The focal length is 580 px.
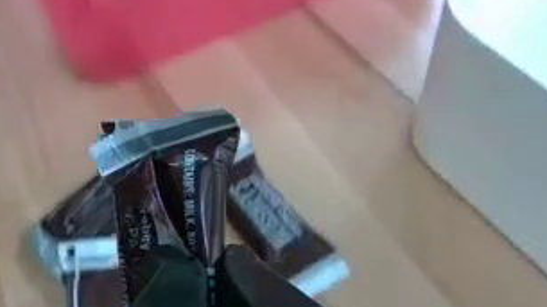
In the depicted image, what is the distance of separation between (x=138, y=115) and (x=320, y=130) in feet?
0.284

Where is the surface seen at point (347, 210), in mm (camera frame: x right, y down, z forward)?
(30, 25, 260)

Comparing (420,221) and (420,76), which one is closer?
(420,221)

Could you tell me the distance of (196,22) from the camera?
0.289 m

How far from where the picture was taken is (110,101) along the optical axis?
0.929ft

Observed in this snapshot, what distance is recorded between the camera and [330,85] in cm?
29.9

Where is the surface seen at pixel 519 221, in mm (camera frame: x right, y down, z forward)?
(93, 27, 245)

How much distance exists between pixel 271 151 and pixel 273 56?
0.059 meters

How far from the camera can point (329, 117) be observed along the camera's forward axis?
0.288 meters

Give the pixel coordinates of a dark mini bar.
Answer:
(178,184)

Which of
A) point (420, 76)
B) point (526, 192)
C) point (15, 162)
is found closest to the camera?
point (526, 192)

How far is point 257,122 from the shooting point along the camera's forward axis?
0.282 metres

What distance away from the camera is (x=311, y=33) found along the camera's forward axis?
318 mm

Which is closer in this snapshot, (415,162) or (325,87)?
(415,162)

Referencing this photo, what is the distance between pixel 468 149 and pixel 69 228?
0.536 feet

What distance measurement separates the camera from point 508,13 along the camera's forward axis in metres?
0.279

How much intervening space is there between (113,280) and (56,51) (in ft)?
0.464

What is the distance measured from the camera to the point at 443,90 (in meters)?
0.239
